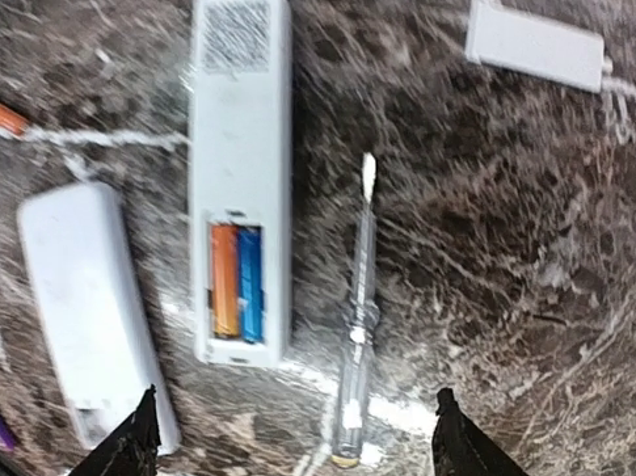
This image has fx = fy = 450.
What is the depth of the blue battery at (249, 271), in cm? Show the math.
True size ≈ 4.4 cm
Edges: (249, 228), (251, 341)
Size in the image = √((251 − 249)² + (341 − 228)²) = 113 px
Depth = focal length × true size ÷ size in the image = 450 × 4.4 ÷ 113 = 17.5 cm
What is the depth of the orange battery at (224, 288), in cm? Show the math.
True size ≈ 4.4 cm
Edges: (223, 224), (226, 336)
Size in the image = √((226 − 223)² + (336 − 224)²) = 112 px
Depth = focal length × true size ÷ size in the image = 450 × 4.4 ÷ 112 = 17.7 cm
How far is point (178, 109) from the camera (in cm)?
18.9
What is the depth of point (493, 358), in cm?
16.8
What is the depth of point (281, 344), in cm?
16.9
